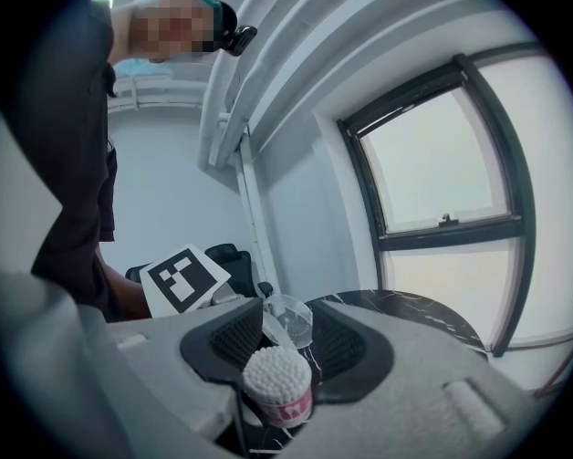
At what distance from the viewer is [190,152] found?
1.242m

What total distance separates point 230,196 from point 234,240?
48.7cm

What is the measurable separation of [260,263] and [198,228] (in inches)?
28.16

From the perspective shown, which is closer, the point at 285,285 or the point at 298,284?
the point at 298,284

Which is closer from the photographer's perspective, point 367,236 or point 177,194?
point 367,236

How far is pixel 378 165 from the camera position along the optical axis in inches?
29.57

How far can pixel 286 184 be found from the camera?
3.347ft

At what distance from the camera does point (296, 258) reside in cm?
107.6

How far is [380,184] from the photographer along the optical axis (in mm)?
775

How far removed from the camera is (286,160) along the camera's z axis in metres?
0.958

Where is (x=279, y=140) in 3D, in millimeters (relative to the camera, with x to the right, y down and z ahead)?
(-55, -709, 983)

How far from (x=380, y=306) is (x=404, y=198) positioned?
0.636 m

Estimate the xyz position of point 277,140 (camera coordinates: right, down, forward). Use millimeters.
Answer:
(-71, -725, 1003)

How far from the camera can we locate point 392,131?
0.607 m

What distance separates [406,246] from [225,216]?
1.556m

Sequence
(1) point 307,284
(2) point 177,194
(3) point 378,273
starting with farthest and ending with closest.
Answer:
(2) point 177,194
(1) point 307,284
(3) point 378,273

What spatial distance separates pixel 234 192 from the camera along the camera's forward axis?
1.474 metres

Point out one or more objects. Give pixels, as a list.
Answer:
- cup (278, 389)
- lid (290, 320)
